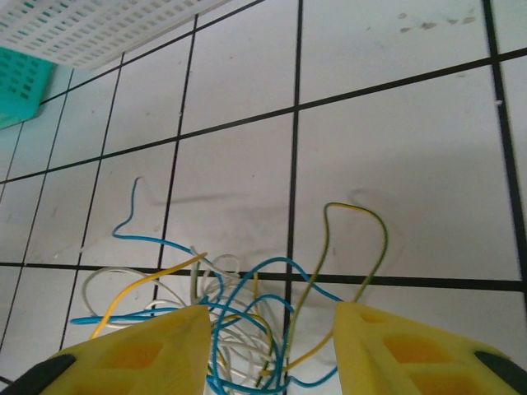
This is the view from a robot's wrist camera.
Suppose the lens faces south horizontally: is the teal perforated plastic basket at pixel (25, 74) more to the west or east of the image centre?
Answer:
East.
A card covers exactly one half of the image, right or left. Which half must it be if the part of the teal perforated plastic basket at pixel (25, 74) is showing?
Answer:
Right.
